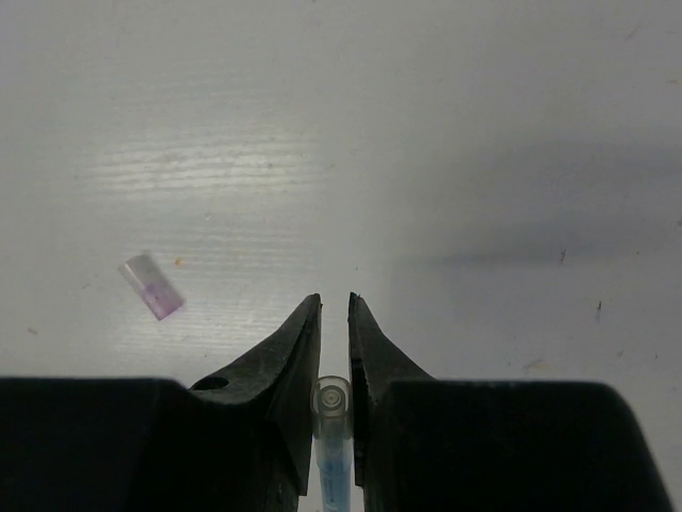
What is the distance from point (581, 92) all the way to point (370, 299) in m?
0.152

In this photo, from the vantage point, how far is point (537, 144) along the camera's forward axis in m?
0.214

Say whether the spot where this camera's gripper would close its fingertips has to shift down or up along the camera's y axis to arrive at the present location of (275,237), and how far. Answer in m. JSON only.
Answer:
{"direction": "up", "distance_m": 0.028}

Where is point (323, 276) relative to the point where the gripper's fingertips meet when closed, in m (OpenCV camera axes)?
(-0.009, -0.006, 0.086)

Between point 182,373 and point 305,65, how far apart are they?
0.191 meters

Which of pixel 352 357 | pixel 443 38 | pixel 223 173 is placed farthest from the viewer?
pixel 223 173

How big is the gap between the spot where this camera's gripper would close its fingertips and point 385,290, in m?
0.089

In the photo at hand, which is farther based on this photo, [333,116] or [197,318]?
[197,318]

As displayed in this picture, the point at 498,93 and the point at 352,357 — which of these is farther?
the point at 498,93

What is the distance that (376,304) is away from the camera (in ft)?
0.776

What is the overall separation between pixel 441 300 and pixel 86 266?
20.7 centimetres

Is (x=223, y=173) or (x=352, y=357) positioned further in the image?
(x=223, y=173)

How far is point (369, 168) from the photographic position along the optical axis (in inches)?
8.74

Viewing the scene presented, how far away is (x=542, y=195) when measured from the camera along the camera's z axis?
0.219 m

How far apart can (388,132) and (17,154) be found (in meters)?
0.208

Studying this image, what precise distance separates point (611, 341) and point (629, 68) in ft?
0.470

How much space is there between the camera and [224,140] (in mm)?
224

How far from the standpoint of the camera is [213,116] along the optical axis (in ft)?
0.729

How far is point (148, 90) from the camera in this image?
0.222 metres

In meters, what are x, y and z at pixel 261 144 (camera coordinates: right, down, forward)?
(-0.047, -0.058, 0.223)

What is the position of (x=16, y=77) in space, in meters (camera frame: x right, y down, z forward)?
(-0.181, -0.096, 0.225)

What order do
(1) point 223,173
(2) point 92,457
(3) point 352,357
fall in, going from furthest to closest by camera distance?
(1) point 223,173, (3) point 352,357, (2) point 92,457

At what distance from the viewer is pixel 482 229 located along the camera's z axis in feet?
0.736

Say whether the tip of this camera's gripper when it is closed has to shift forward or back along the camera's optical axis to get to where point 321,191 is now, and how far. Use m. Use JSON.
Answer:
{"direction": "forward", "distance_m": 0.077}

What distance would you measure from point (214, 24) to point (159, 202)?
9.8cm

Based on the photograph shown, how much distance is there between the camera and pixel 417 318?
0.236 metres

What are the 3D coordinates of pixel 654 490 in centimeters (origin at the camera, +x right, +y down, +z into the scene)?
(2.2, 1.7, 3.0)
